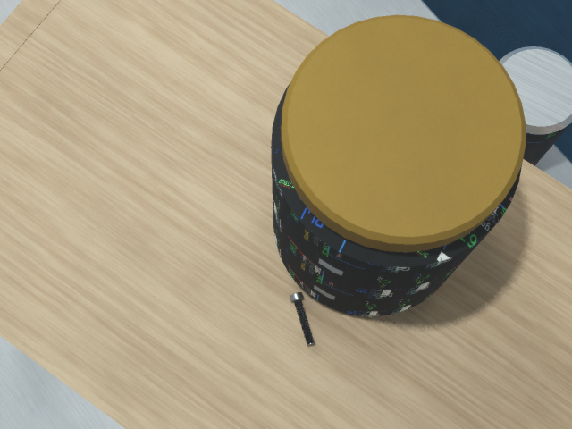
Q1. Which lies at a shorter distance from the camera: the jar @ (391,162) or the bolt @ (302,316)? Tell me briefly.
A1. Looks like the jar.

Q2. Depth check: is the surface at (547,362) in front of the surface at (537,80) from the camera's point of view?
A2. Yes

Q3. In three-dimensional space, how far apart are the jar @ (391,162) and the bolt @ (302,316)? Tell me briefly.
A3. 13.3 cm

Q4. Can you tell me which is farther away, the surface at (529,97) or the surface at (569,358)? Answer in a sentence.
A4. It would be the surface at (529,97).

